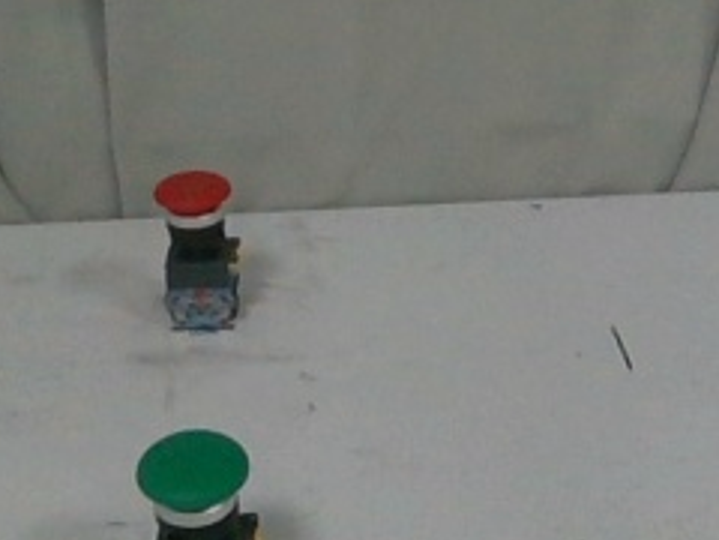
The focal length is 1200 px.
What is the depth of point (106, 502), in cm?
50.5
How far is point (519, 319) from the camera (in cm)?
61.5
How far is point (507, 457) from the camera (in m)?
0.53
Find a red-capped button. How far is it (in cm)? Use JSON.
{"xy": [187, 196], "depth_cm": 58.5}
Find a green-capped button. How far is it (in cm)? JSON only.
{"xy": [193, 469], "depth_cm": 40.5}
